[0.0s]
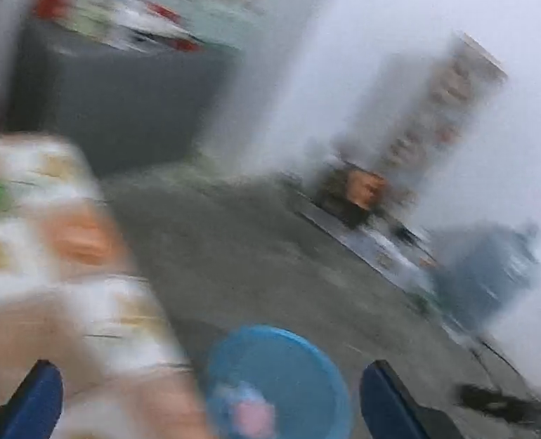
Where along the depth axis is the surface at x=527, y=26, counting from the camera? 1.23 metres
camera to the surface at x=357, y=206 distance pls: 1.33 metres
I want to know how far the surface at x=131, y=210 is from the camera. 1.13 metres
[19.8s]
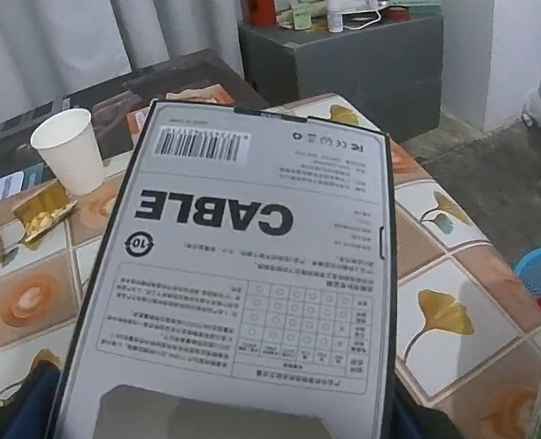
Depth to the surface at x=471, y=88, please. 1.32 metres
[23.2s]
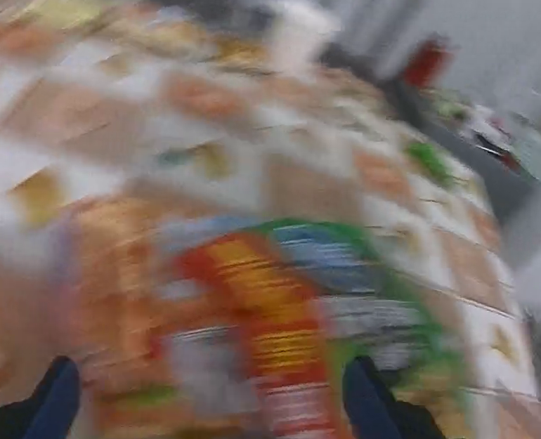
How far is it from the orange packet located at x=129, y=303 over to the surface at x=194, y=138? 0.18 metres
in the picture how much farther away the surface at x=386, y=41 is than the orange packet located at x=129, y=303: 1.02 metres
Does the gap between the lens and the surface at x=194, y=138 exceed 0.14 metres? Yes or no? yes
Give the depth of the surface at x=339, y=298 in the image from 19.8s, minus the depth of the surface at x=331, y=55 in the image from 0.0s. -1.26 metres
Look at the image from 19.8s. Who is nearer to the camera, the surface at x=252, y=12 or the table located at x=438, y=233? the table located at x=438, y=233
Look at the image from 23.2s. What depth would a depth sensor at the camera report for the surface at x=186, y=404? 0.17 metres
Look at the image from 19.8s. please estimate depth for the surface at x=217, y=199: 0.11 metres
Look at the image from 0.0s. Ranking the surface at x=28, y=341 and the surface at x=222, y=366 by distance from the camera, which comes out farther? the surface at x=222, y=366
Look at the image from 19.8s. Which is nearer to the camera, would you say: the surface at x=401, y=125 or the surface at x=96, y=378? the surface at x=96, y=378
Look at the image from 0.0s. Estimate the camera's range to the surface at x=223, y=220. 1.28 metres
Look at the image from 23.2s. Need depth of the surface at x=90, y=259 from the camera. 0.21 metres
